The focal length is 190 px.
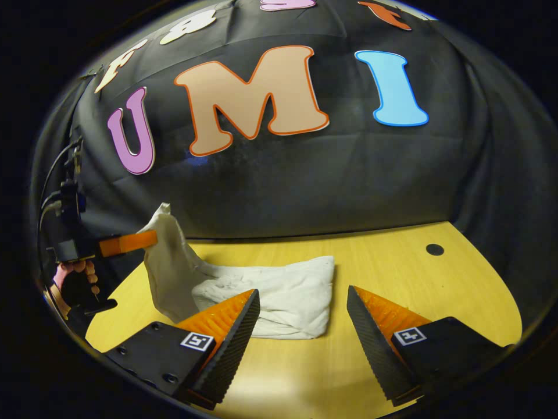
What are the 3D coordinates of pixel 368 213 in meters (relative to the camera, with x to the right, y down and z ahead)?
(0.242, 0.012, 0.462)

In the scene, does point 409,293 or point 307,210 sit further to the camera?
point 307,210

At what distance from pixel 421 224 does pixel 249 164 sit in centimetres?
54.7

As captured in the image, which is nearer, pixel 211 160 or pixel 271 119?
pixel 271 119

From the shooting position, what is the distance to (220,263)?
507 mm

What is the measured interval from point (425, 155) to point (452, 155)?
10.7cm

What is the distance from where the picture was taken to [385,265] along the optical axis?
1.196ft

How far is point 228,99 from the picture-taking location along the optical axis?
35.6 cm

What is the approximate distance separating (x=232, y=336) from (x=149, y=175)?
603 mm

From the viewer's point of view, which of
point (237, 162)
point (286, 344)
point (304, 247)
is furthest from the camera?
point (304, 247)

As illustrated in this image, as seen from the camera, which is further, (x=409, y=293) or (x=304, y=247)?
(x=304, y=247)

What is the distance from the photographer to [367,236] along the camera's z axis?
0.49 m

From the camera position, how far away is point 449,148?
31.8cm

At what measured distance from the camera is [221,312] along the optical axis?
0.340 ft

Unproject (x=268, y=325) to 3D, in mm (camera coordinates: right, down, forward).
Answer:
(-26, 237, 276)

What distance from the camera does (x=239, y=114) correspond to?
1.234 ft

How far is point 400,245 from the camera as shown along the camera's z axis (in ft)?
1.35

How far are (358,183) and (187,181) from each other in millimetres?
465

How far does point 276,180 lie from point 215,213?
221 mm

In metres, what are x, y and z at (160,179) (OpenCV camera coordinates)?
(-0.372, -0.107, 0.488)

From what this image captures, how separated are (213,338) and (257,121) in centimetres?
43.7

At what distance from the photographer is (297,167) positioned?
43.3 cm

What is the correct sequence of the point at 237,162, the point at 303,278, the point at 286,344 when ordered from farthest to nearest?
the point at 237,162 → the point at 303,278 → the point at 286,344
